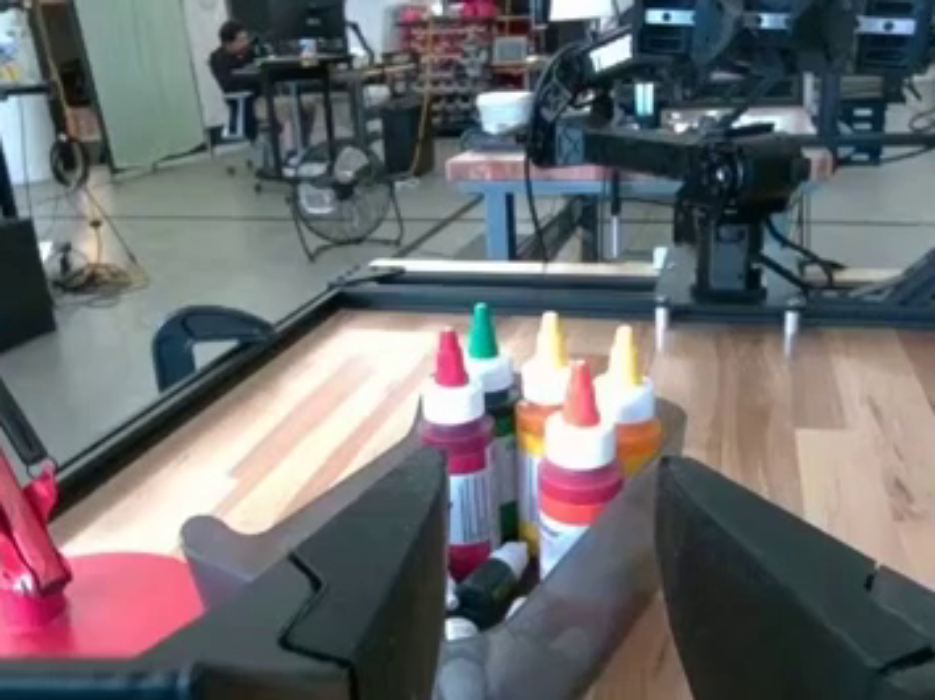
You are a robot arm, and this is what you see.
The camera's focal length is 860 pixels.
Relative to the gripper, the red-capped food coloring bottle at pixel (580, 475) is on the right.
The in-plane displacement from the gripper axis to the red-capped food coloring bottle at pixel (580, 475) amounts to 2 centimetres to the right and 11 centimetres down.
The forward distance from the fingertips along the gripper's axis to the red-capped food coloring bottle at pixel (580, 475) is 20 centimetres.
